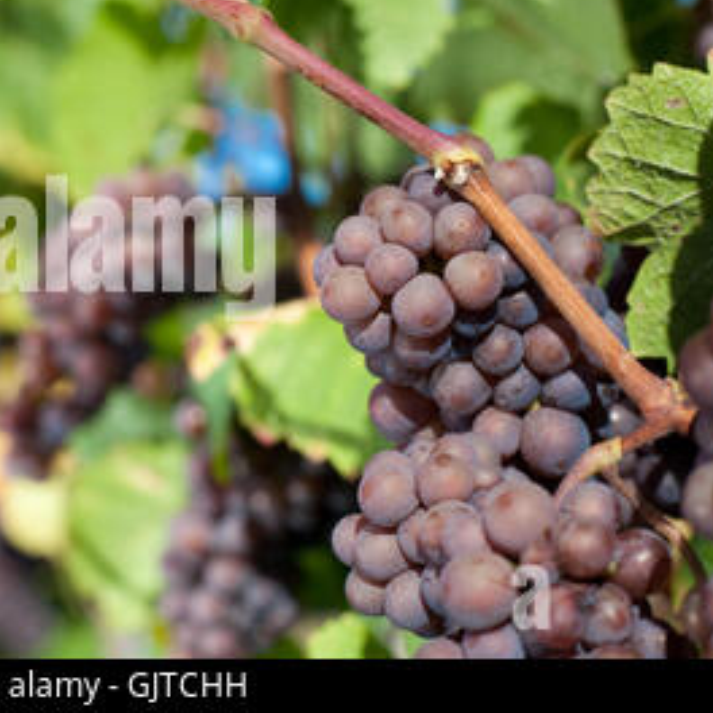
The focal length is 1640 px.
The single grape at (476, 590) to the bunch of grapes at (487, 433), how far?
4.5 cm
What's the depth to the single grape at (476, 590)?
40.0 cm
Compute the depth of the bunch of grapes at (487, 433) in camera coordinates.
42.7 cm
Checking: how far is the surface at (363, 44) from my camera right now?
59.8 cm
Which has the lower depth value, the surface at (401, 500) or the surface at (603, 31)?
the surface at (401, 500)
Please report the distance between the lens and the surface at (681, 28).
58.3 cm
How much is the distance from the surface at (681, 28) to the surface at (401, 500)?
25.1 cm
